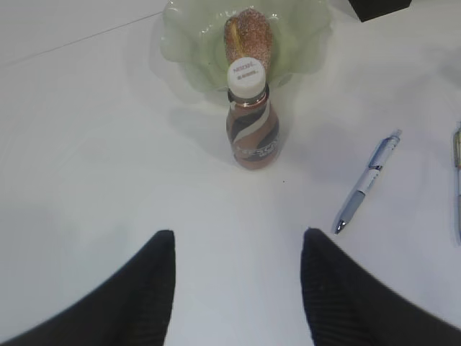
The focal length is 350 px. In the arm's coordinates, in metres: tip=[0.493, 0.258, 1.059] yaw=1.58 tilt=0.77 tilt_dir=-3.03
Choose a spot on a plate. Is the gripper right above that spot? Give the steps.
Plate: at (187, 43)
Going straight down, the gripper lands at: (260, 292)
Error right in the image ≈ -0.092 m
Error up in the image ≈ 0.319 m
Image right, in the arm's axes = (cos(yaw), sin(yaw)) = (cos(1.58), sin(1.58)) = (-0.009, 1.000)
Image up, in the arm's axes = (-sin(yaw), cos(yaw)) = (-1.000, -0.009)
Move = error right × image right + error up × image up = -0.092 × (-0.009, 1.000) + 0.319 × (-1.000, -0.009) = (-0.318, -0.095) m
Goal = tip + move = (0.493, 0.258) + (-0.318, -0.095) = (0.175, 0.163) m
Distance to move = √((-0.318)² + (-0.095)²) = 0.332 m
Lined up (within 0.02 m)? 0.332 ≥ 0.02, so no
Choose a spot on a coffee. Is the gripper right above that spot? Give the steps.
Coffee: at (252, 130)
Going straight down, the gripper lands at: (260, 292)
Error right in the image ≈ -0.002 m
Error up in the image ≈ 0.144 m
Image right, in the arm's axes = (cos(yaw), sin(yaw)) = (cos(1.58), sin(1.58)) = (-0.009, 1.000)
Image up, in the arm's axes = (-sin(yaw), cos(yaw)) = (-1.000, -0.009)
Move = error right × image right + error up × image up = -0.002 × (-0.009, 1.000) + 0.144 × (-1.000, -0.009) = (-0.144, -0.003) m
Goal = tip + move = (0.493, 0.258) + (-0.144, -0.003) = (0.349, 0.255) m
Distance to move = √((-0.144)² + (-0.003)²) = 0.144 m
Lined up (within 0.02 m)? 0.144 ≥ 0.02, so no
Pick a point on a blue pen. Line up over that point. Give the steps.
Blue pen: at (368, 180)
Going straight down, the gripper lands at: (260, 292)
Error right in the image ≈ 0.125 m
Error up in the image ≈ 0.120 m
Image right, in the arm's axes = (cos(yaw), sin(yaw)) = (cos(1.58), sin(1.58)) = (-0.009, 1.000)
Image up, in the arm's axes = (-sin(yaw), cos(yaw)) = (-1.000, -0.009)
Move = error right × image right + error up × image up = 0.125 × (-0.009, 1.000) + 0.120 × (-1.000, -0.009) = (-0.121, 0.124) m
Goal = tip + move = (0.493, 0.258) + (-0.121, 0.124) = (0.372, 0.382) m
Distance to move = √((-0.121)² + 0.124²) = 0.173 m
Lined up before the move (within 0.02 m)? 0.173 ≥ 0.02, so no
